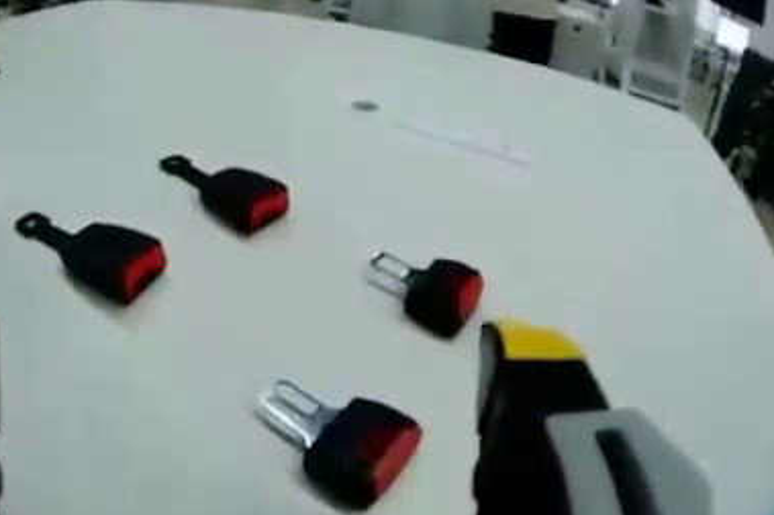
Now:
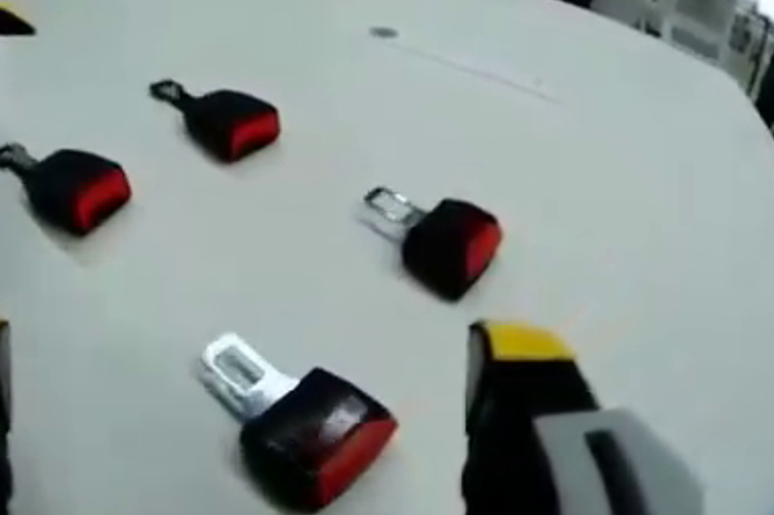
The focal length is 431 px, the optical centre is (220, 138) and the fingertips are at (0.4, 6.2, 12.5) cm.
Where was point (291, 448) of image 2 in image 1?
[345, 459]
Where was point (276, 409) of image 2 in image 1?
[327, 433]
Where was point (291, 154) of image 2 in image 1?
[299, 225]
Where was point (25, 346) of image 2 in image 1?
[91, 401]
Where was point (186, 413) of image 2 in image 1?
[247, 446]
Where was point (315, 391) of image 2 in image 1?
[358, 414]
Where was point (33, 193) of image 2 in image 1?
[70, 263]
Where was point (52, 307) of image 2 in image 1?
[108, 365]
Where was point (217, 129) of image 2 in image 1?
[234, 205]
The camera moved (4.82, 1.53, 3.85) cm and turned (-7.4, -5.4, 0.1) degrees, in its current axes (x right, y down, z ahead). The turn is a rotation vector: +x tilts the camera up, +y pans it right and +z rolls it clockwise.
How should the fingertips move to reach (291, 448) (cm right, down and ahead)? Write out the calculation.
Match in image 1: (345, 459)
Lens distortion: too large to triangulate
Depth by eye ≈ 12.3 cm
Right of the camera ≈ 2.5 cm
Down from the camera ≈ 11.0 cm
Offset = (right, down, depth) − fingertips = (2.5, 11.0, 12.3) − (0.4, 6.2, 12.5) = (2.1, 4.8, -0.2) cm
Between the fingers? no
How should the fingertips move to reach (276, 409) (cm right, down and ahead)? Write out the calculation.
Match in image 1: (327, 433)
Lens distortion: too large to triangulate
Depth by eye ≈ 13.9 cm
Right of the camera ≈ 2.1 cm
Down from the camera ≈ 10.3 cm
Offset = (right, down, depth) − fingertips = (2.1, 10.3, 13.9) − (0.4, 6.2, 12.5) = (1.7, 4.1, 1.4) cm
Between the fingers? no
